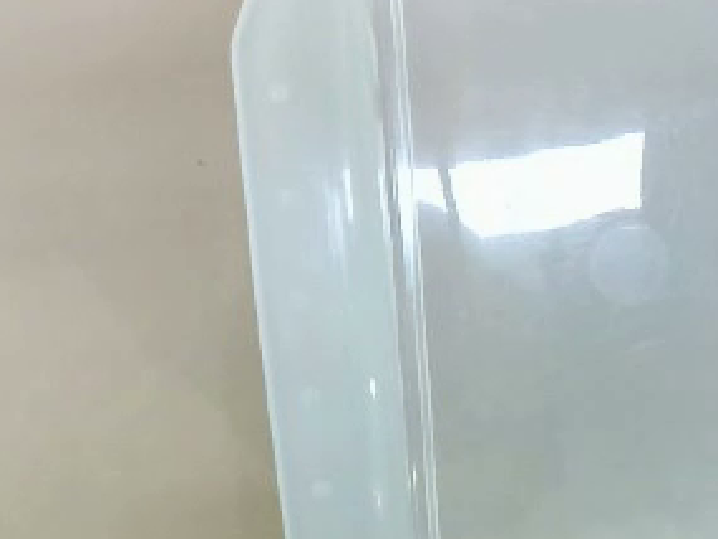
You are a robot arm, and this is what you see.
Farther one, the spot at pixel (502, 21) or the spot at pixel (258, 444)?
Comparing how far the spot at pixel (502, 21) and the spot at pixel (258, 444) are from the camera, the farther is the spot at pixel (258, 444).

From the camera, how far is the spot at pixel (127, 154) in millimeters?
The estimated depth of the spot at pixel (127, 154) from the camera is 193 mm.

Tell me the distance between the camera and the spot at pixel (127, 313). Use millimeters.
The distance from the camera to the spot at pixel (127, 313) comes out to 198 mm.

